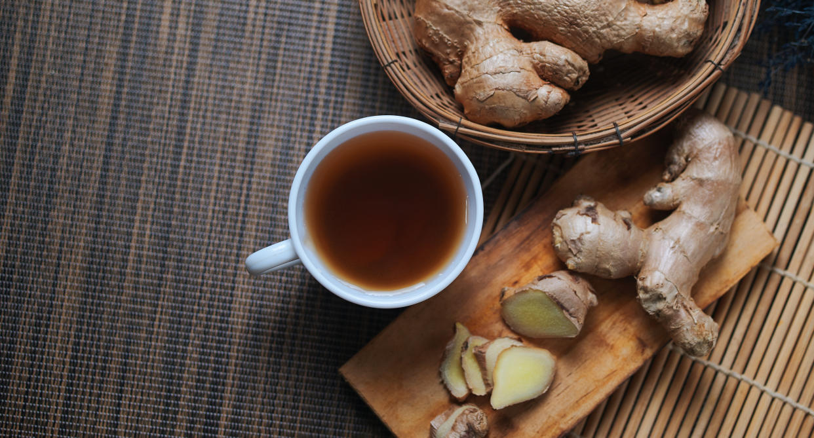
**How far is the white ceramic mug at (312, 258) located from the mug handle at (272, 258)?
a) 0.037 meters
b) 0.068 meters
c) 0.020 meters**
c)

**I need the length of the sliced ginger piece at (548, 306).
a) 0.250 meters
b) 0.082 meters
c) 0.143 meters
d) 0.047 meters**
d)

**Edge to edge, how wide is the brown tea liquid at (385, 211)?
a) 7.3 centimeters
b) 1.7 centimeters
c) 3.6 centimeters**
a)

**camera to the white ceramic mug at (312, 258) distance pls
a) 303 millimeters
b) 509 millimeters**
a)

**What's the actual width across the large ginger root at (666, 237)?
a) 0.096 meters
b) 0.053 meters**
a)

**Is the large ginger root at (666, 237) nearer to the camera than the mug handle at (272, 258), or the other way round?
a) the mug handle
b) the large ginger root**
a)

